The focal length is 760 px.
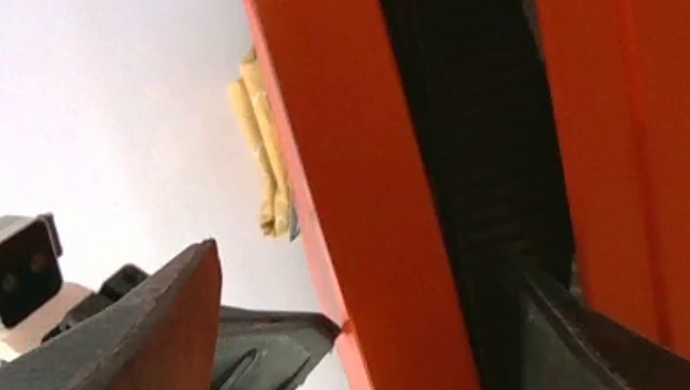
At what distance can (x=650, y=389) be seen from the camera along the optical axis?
78mm

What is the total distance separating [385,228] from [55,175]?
0.803m

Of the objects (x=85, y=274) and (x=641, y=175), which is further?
(x=85, y=274)

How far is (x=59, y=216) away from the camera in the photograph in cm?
84.8

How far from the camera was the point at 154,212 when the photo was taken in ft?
2.857

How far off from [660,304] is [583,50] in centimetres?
4.3

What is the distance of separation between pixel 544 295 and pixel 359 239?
2.9 centimetres

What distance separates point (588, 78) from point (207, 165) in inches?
30.98

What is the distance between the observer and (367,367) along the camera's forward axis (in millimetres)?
109

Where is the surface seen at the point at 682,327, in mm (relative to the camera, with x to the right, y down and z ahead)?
(54, 21, 122)

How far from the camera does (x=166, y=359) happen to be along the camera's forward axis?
0.105 m

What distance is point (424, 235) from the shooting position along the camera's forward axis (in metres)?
0.105

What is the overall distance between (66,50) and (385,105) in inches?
31.05

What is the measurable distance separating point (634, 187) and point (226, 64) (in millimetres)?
773

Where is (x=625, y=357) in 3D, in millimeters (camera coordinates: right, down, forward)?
(33, 19, 89)

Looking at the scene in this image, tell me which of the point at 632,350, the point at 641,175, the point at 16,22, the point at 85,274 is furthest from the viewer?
the point at 85,274

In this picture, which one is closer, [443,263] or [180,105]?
[443,263]

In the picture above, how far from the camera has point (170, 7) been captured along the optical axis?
0.828 metres

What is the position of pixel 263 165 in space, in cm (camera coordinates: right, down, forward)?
(-9.2, -3.5, 87.3)

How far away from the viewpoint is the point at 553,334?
0.098 meters

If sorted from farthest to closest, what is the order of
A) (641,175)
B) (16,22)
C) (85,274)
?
(85,274)
(16,22)
(641,175)

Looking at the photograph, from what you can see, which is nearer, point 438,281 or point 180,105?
point 438,281

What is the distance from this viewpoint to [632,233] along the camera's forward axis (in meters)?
0.116
